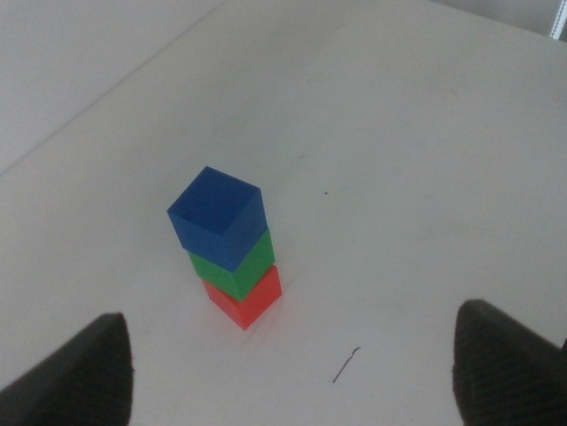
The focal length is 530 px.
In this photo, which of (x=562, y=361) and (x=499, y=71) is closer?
(x=562, y=361)

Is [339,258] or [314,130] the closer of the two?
[339,258]

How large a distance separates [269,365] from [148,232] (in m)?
0.216

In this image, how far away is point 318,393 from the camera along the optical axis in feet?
1.491

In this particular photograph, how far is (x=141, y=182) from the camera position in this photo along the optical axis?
2.120ft

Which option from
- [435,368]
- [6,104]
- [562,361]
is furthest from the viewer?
[6,104]

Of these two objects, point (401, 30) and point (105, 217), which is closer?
point (105, 217)

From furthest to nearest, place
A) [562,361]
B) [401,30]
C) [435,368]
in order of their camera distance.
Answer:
[401,30] > [435,368] > [562,361]

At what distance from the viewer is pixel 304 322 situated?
49.8 centimetres

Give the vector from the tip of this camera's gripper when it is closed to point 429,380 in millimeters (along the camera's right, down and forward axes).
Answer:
(119, 108, 330)

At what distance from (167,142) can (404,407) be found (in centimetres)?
42.9

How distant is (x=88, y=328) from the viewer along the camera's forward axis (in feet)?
0.355

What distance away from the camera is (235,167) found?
646mm

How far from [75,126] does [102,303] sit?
288mm

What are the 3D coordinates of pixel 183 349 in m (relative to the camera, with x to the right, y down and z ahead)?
(-0.093, 0.127, 0.497)

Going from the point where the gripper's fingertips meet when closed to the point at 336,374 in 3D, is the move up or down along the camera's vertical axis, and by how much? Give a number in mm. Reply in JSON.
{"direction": "down", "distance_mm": 108}

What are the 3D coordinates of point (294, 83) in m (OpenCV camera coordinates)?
(0.015, -0.177, 0.732)

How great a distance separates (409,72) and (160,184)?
353mm

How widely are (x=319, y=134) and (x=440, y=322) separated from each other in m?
0.283

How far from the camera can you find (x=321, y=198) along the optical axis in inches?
23.48

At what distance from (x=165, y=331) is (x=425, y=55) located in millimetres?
495

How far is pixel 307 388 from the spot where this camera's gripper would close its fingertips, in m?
0.360

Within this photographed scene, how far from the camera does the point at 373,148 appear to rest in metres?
0.633

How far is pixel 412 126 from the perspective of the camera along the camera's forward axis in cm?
64.3

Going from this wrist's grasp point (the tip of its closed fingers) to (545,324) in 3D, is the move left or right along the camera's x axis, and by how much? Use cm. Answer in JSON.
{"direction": "right", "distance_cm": 22.1}

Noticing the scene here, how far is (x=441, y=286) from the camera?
50.2cm

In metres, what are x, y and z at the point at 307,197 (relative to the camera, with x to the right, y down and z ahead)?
(0.027, -0.018, 0.601)
